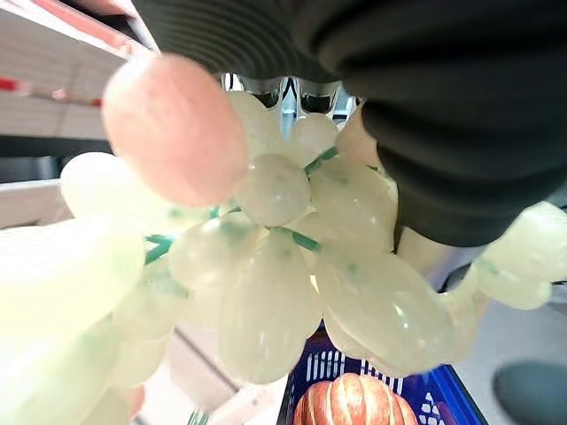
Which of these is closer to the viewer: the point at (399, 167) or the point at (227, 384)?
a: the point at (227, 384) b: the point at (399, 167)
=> b
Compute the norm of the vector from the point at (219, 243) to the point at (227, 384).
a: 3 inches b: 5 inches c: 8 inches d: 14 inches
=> d
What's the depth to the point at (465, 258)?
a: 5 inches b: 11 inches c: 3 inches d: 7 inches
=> c
